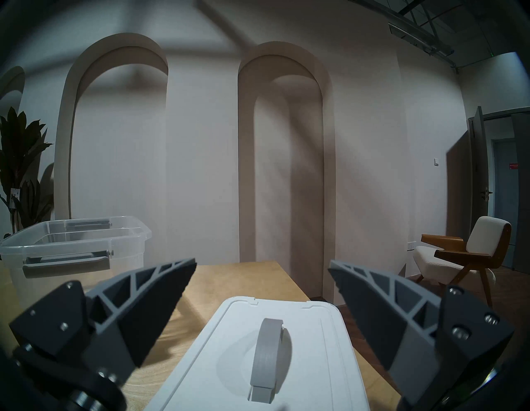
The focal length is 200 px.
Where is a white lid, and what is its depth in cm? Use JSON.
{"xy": [319, 374], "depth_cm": 20.0}
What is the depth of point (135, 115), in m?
1.388
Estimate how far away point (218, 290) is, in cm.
43.7
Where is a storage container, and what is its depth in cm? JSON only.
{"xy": [87, 250], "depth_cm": 20.1}
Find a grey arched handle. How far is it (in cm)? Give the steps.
Position in the image: (269, 337)
Opposite edges: (253, 358), (277, 362)
Size in pixels = √((277 - 253)² + (362 - 358)²) = 24 px
Actual size ≈ 2.5 cm
Distance from the camera = focal length · actual size / size in pixels = 200 · 2.5 / 24 = 20.8 cm
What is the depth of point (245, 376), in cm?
20.2
